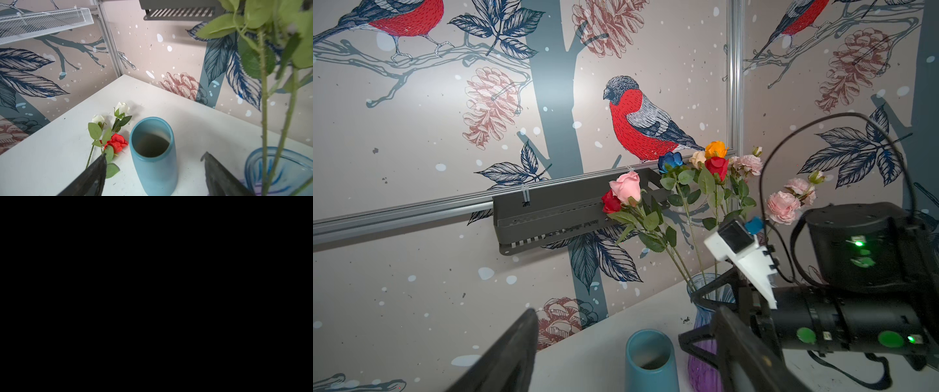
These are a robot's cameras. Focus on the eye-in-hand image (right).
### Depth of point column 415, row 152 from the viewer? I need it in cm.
45.0 centimetres

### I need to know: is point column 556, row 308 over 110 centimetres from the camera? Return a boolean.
false

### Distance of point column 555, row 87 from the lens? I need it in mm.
559 millimetres

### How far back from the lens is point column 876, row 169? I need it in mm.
512 millimetres

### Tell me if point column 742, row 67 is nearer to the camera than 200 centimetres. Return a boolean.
true

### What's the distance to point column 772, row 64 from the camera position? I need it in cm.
67.2 centimetres

